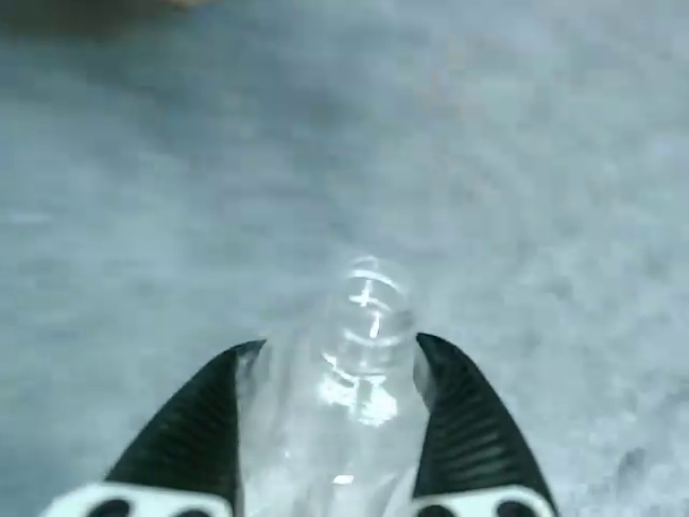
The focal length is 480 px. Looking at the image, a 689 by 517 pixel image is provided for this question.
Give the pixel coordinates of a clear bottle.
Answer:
[365, 367]

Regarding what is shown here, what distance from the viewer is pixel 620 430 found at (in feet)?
0.661

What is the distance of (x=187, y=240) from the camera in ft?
0.559

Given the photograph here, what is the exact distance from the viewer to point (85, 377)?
0.185 m

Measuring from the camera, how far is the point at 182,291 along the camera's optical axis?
0.577ft

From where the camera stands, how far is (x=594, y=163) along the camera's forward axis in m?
0.168

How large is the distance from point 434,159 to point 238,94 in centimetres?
6.8

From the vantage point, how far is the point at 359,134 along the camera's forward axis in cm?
16.2

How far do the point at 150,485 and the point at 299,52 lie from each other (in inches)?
5.06

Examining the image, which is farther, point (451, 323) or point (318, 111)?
point (451, 323)

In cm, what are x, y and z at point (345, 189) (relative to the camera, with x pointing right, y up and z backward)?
(-0.4, 2.4, -16.7)

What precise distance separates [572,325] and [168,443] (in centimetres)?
15.3

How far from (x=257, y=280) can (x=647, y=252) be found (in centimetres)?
14.3

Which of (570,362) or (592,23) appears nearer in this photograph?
(592,23)

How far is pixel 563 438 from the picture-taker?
0.663ft

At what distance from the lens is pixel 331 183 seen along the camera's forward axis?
0.167 meters

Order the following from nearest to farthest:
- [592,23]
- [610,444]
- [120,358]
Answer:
[592,23]
[120,358]
[610,444]

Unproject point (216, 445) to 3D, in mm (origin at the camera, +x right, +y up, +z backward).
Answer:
(-25, -34, -88)
